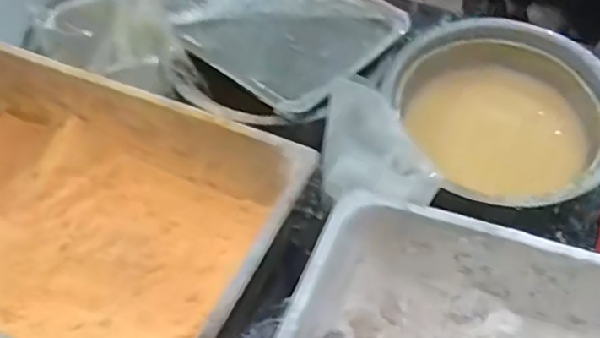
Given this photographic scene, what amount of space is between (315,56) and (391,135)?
0.229 metres

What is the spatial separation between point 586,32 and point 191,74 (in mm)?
1543

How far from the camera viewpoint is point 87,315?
29.41 inches

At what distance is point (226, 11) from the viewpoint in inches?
34.27

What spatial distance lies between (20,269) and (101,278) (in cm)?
9.3

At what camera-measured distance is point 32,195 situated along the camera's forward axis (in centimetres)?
83.8

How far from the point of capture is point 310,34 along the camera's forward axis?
33.23 inches

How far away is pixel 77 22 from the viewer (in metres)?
0.855

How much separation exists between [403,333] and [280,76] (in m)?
0.361

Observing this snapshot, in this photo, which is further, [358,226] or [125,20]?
[125,20]

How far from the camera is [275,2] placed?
2.874 feet

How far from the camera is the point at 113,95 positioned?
785 mm

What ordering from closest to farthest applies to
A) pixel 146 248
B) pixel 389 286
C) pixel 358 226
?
1. pixel 358 226
2. pixel 389 286
3. pixel 146 248

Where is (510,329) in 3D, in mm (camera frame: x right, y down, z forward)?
(239, 181, 643)

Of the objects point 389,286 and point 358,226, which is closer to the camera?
point 358,226

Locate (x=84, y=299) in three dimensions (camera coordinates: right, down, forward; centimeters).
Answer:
(-25.3, 15.9, 75.8)

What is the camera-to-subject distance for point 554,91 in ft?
2.602

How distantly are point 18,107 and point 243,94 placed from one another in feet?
1.112

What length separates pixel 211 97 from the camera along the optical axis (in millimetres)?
823

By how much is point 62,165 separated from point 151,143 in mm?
146

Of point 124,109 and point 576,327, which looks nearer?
point 576,327

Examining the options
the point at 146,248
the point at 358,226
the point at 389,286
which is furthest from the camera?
the point at 146,248

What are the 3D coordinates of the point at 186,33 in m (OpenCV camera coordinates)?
(-0.146, -0.179, 0.846)
